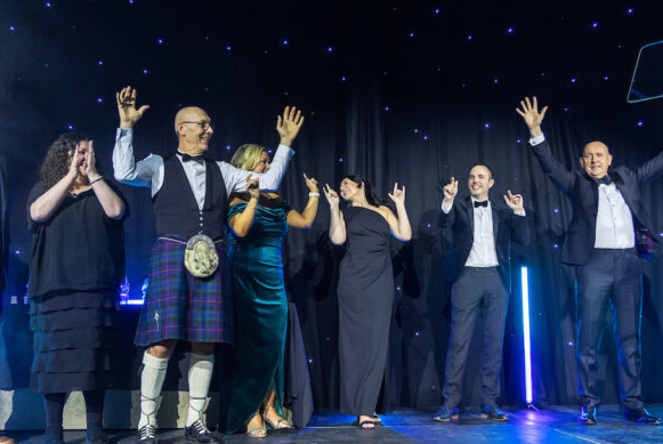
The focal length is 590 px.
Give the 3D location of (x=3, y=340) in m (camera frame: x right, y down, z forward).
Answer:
(-2.04, 0.74, 3.57)

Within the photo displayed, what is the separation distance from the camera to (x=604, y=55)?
513 centimetres

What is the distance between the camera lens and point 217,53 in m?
4.63

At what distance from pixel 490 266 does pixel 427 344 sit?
2.87ft

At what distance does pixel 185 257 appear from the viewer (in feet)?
9.98

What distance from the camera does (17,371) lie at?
3577 millimetres

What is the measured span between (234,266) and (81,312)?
89 centimetres

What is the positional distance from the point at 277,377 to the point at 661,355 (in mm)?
3254

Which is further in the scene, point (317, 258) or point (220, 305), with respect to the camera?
point (317, 258)

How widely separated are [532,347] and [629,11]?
2990 mm

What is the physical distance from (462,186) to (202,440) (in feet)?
9.54

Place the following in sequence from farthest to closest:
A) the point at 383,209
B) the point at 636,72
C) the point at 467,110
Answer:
1. the point at 467,110
2. the point at 383,209
3. the point at 636,72

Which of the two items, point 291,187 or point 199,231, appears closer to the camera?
point 199,231

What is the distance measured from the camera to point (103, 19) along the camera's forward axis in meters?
4.53

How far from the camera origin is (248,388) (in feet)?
11.3

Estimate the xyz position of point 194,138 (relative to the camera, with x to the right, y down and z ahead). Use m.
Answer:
(-0.75, -0.46, 3.22)

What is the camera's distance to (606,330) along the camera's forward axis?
4.90m

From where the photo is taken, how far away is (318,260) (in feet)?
14.9

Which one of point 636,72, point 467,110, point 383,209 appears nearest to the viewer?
point 636,72

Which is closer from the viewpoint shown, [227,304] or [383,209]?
[227,304]

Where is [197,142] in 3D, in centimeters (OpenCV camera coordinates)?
(-74, -44, 322)

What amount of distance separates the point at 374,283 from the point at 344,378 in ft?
2.16

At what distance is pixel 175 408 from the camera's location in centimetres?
370
